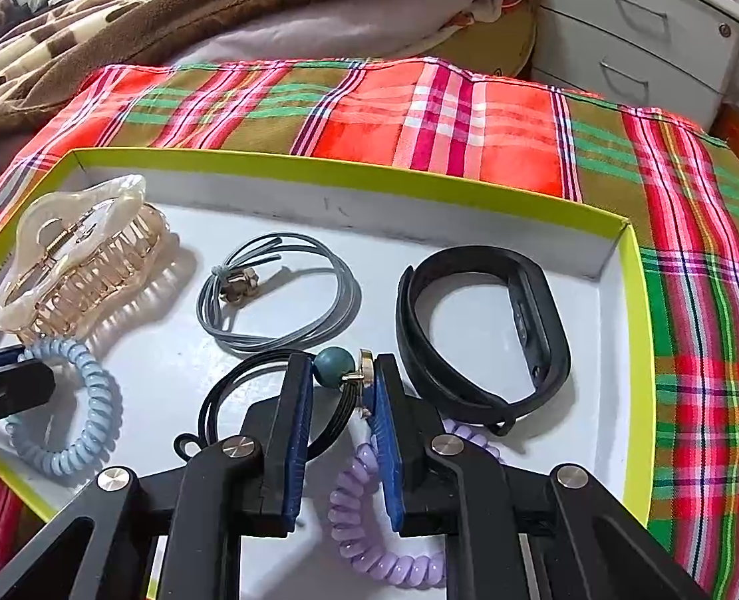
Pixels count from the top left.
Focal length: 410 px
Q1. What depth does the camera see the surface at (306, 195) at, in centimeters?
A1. I'd estimate 16.4 centimeters.

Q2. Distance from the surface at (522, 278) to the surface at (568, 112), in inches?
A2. They're about 5.7 inches apart.

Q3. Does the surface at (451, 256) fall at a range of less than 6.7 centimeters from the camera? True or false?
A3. false

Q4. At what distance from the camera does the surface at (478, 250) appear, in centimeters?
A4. The camera is 14.4 centimeters from the surface at (478, 250).

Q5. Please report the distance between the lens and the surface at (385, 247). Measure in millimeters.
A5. Looks like 165 millimeters.

